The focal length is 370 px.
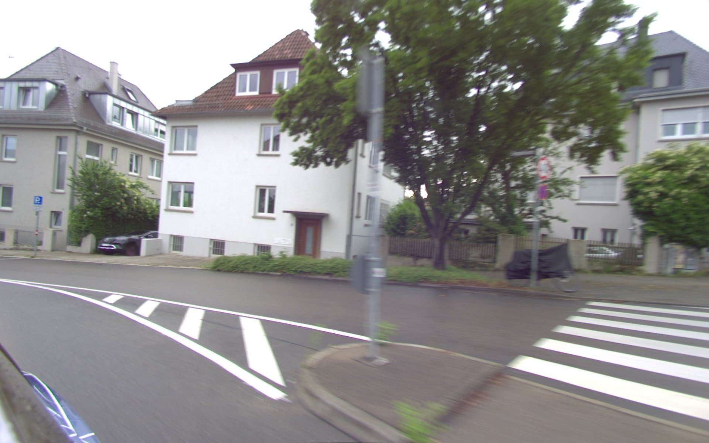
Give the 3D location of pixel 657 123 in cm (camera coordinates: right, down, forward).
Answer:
(1521, -461, 1814)

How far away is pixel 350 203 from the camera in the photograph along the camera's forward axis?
16866mm

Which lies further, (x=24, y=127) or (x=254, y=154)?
(x=24, y=127)

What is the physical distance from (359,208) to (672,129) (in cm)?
1910

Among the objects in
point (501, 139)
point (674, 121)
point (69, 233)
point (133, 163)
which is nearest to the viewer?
point (501, 139)

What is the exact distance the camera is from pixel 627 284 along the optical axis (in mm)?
11040

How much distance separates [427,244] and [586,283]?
242 inches

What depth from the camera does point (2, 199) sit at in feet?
75.6

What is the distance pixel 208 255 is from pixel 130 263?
349cm

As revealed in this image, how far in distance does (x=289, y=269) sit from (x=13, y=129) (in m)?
21.8

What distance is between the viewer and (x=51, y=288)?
8.91 metres

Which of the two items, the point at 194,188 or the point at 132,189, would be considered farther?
the point at 132,189

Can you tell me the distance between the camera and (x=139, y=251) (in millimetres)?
20308

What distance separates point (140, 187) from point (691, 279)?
2667 centimetres

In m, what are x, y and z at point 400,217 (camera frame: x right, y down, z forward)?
(2.68, -0.11, 19.12)

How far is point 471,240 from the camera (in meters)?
16.7

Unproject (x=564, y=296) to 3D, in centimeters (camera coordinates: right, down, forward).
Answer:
(504, 173, 862)

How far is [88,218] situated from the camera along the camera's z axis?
20.1 metres

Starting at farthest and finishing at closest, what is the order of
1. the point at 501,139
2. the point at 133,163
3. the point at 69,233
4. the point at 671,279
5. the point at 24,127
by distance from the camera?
the point at 133,163, the point at 24,127, the point at 69,233, the point at 671,279, the point at 501,139

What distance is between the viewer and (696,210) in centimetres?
1301

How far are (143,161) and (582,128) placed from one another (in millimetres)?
27859

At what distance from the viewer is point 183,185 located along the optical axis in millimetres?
19965
